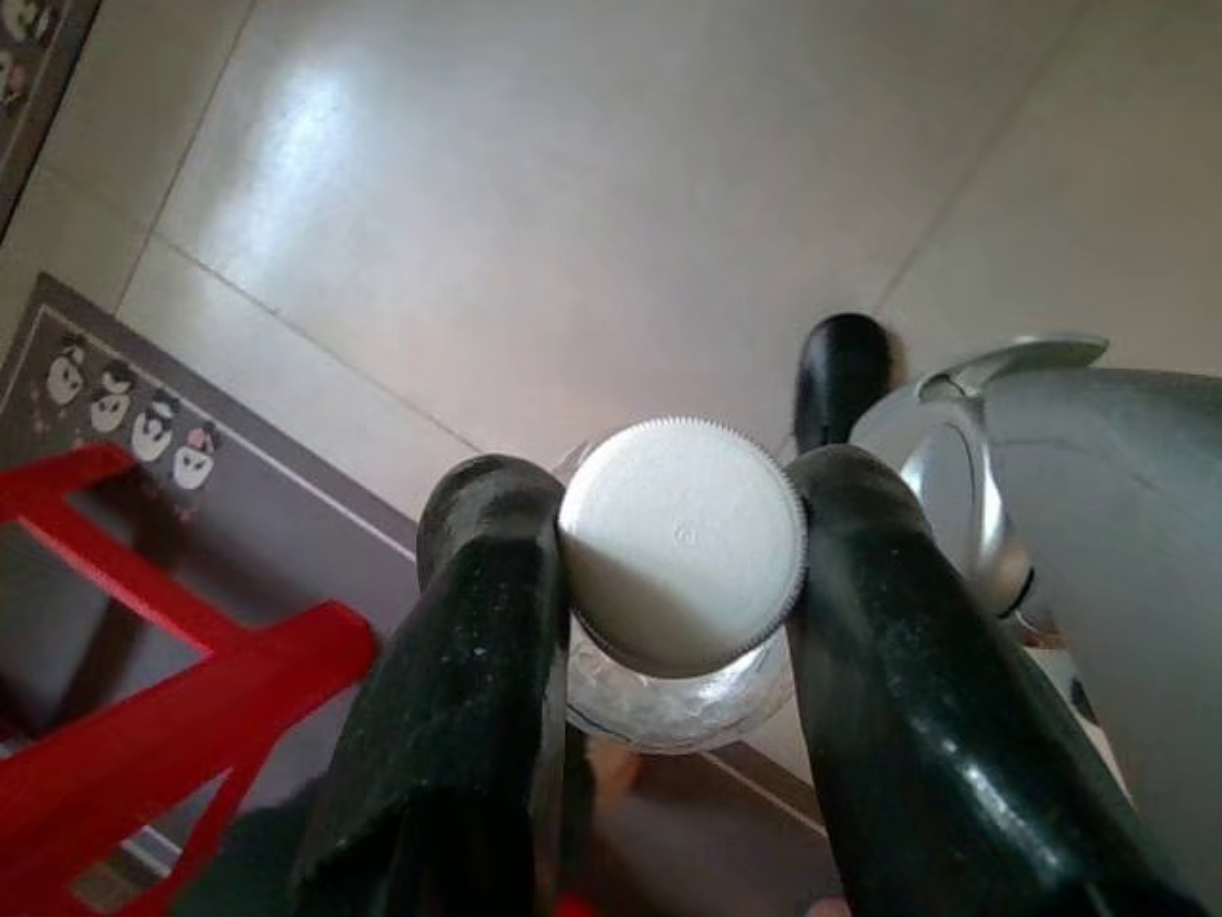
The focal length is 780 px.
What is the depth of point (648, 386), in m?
0.650
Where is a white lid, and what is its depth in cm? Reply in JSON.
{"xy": [680, 516], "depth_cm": 8.2}
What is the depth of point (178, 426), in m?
0.735
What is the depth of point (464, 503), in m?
0.085
